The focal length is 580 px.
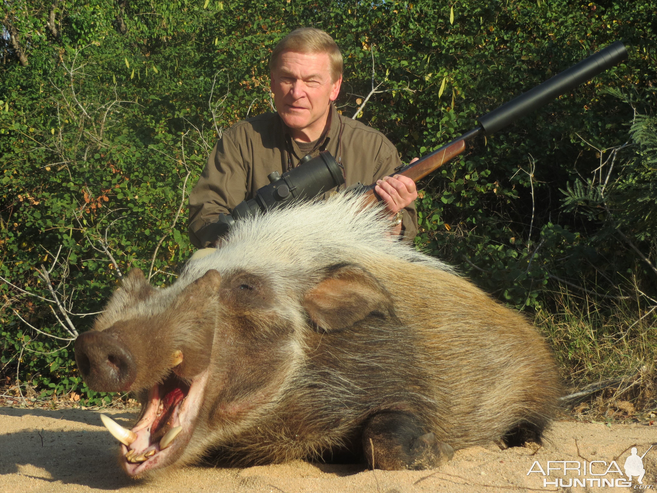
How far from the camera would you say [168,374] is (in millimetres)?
2150

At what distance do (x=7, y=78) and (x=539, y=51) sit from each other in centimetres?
904

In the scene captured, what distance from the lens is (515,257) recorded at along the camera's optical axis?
4973 millimetres

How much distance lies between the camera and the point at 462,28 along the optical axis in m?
6.20

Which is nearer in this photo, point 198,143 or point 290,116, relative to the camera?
point 290,116

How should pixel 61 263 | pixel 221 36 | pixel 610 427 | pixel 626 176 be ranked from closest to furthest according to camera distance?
pixel 610 427 < pixel 626 176 < pixel 61 263 < pixel 221 36

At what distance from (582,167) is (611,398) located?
273 centimetres

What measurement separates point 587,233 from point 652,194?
1.66m

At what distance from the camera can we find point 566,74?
3779 mm

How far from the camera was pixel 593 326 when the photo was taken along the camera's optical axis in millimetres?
4758

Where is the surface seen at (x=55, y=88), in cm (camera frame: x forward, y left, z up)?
(772, 361, 210)

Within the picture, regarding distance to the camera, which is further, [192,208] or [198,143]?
[198,143]

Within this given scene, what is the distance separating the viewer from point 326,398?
8.08 ft

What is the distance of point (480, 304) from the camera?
10.2 feet

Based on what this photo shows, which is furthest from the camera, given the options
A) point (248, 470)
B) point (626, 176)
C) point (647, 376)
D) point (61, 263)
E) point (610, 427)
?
point (61, 263)

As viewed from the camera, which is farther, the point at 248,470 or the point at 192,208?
the point at 192,208

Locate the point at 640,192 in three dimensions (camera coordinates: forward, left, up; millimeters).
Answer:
(4145, -2214, 381)

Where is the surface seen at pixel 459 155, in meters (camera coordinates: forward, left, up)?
(5.77, -1.30, 0.90)

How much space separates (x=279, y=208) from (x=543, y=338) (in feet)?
5.56

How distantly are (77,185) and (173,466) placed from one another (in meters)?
4.27

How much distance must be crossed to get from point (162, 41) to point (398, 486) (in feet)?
40.8

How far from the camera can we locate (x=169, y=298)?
2.26m

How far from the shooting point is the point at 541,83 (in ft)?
17.5
